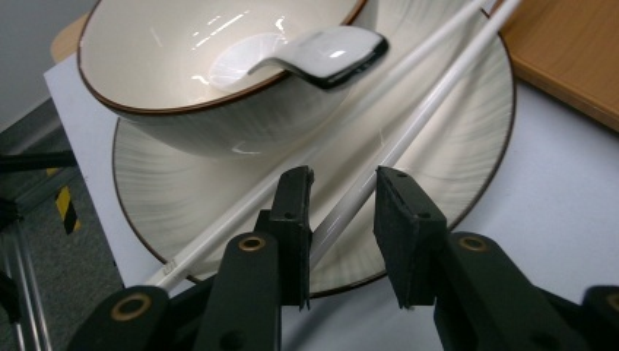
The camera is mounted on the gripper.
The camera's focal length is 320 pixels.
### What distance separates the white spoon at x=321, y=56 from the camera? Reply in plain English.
The estimated depth of the white spoon at x=321, y=56 from the camera is 6.4 cm.

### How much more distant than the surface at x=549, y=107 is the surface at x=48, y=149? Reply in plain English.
The surface at x=48, y=149 sits deeper in the scene than the surface at x=549, y=107, by 111.9 cm.

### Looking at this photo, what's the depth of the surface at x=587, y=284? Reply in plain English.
From the lens, the surface at x=587, y=284 is about 11.1 cm away.

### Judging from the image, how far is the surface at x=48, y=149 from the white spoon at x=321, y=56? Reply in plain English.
The white spoon at x=321, y=56 lies at a distance from the surface at x=48, y=149 of about 159.3 cm.

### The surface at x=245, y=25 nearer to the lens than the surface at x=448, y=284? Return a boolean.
False

